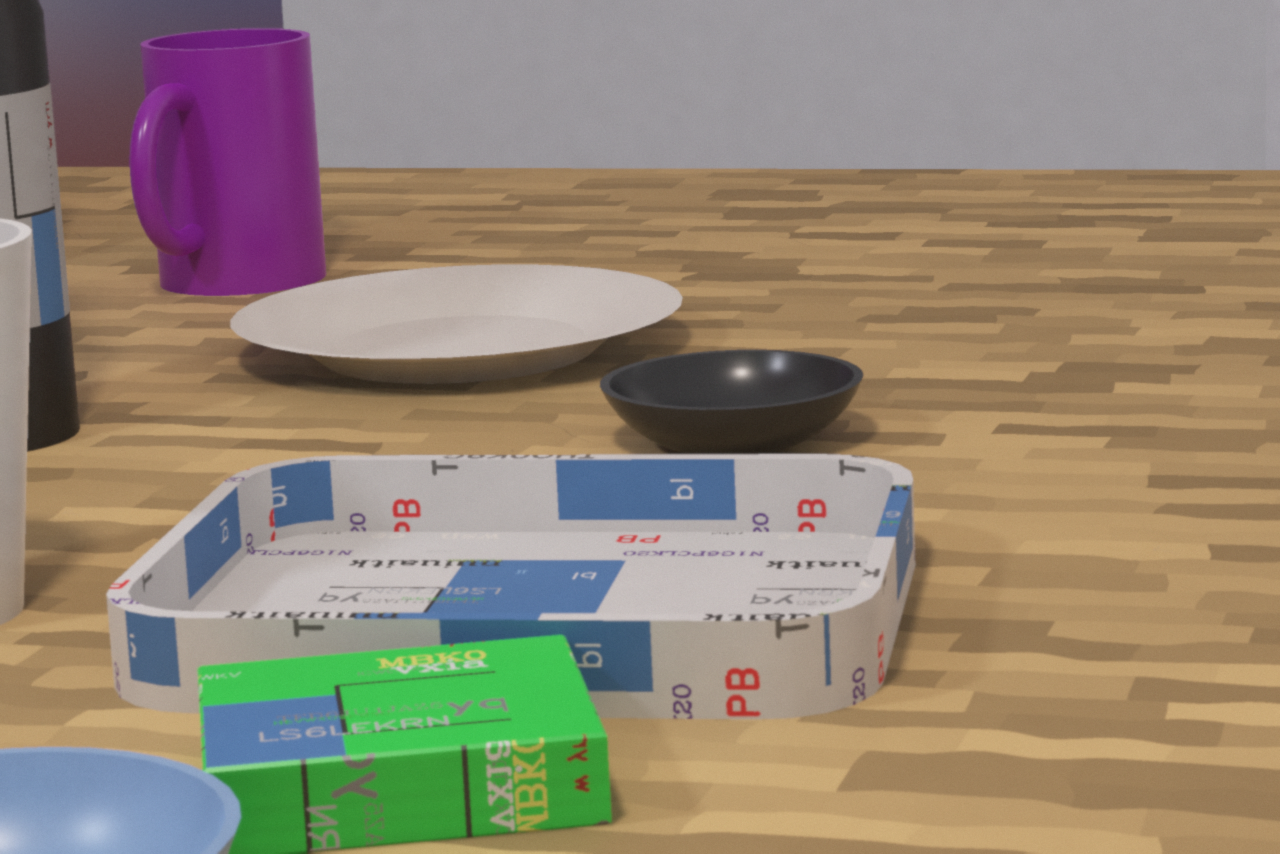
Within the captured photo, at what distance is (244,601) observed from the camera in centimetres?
86.6

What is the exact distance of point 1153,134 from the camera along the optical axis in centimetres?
221.4

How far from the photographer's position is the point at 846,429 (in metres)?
1.033

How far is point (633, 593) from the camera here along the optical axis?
0.857 m

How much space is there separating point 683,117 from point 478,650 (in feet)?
5.153

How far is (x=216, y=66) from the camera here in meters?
1.267

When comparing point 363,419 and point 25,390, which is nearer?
point 25,390

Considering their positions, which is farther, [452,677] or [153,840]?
[452,677]

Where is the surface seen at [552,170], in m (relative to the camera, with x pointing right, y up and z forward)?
(-0.042, 0.122, 1.552)

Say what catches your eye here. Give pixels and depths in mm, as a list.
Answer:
- tray [541,564]: 888 mm
- bowl [732,389]: 1049 mm

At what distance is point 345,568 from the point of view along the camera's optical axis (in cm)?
89.2

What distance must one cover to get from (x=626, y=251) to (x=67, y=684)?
22.20 inches

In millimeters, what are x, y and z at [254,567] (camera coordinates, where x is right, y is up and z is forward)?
(-106, -39, 897)

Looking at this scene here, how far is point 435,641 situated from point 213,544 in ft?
0.417

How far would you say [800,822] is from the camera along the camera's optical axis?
27.47 inches

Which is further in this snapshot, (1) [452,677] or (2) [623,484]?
(2) [623,484]

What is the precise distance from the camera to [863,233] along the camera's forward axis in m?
1.359

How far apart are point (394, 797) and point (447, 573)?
195 mm
